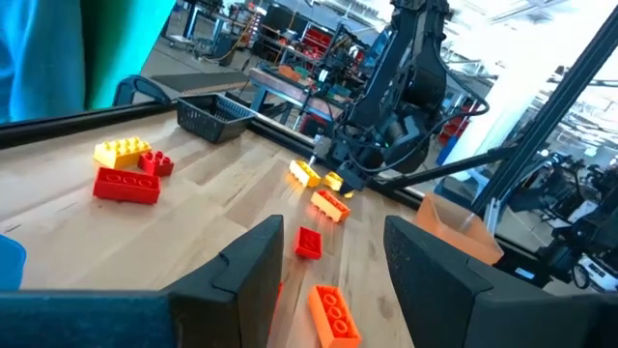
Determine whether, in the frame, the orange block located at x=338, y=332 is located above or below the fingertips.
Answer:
Below
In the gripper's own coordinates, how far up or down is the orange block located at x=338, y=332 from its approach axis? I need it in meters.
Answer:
0.181m down
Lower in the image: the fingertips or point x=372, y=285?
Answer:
Point x=372, y=285
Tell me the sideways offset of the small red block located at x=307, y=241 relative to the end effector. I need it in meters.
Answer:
0.016m to the left
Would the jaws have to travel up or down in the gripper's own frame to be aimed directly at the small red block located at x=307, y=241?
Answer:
Down
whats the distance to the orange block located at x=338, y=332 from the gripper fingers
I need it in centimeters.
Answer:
About 22.2cm
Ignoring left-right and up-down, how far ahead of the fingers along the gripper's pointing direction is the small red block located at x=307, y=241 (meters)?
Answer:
About 0.261m
